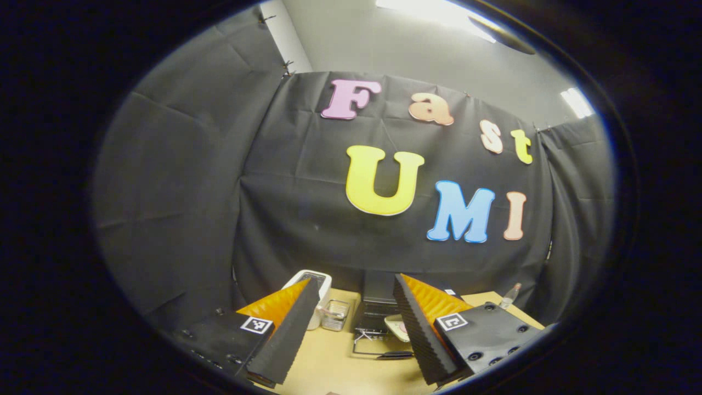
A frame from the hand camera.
Query: Camera-to-point (415,321) range? Say it as you would aloud.
Result: seven centimetres
Query: Estimate the distance from the camera to point (378,197). Say it as you would aloud.
Result: seventy-seven centimetres
Query: depth from camera for point (422,85)
Say it as you would aloud.
Result: seventy-nine centimetres
Query: If you measured straight from point (422,85) to point (334,174) with a ruler, what would you get? Say it as you would aloud.
Result: eighty-four centimetres
